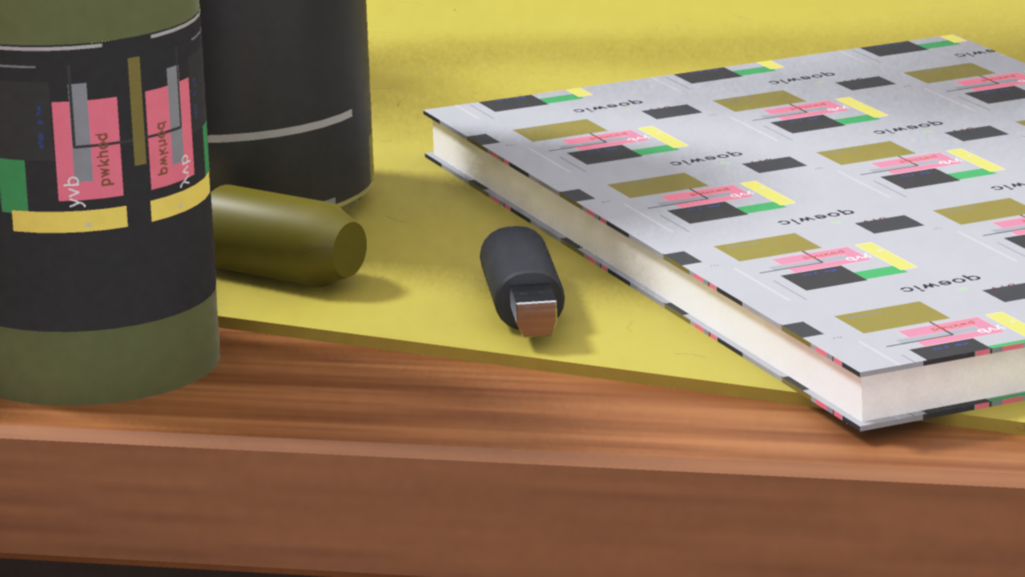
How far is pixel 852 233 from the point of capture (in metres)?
0.72

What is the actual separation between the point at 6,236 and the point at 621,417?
122 millimetres

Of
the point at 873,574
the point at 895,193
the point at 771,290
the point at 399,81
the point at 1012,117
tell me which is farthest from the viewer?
the point at 399,81

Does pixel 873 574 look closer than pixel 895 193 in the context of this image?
Yes

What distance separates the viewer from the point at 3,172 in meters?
0.67

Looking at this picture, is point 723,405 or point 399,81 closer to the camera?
point 723,405

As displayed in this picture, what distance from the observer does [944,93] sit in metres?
0.82

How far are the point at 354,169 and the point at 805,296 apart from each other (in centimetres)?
13.6

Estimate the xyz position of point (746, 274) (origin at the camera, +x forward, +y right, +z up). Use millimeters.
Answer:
(699, 46, 3)

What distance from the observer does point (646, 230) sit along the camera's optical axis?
2.392 ft

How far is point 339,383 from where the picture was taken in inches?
27.04

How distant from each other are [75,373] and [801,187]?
0.17m

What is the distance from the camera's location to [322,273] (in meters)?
0.73

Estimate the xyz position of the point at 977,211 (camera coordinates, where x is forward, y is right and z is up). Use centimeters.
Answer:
(73.5, 9.7, 1.6)

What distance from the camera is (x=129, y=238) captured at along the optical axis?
2.204 ft

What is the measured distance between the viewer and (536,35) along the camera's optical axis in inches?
36.96

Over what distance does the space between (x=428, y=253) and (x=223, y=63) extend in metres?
0.06

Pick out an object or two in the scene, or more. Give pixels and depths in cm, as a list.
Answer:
- plug [522,280]: 70.2 cm
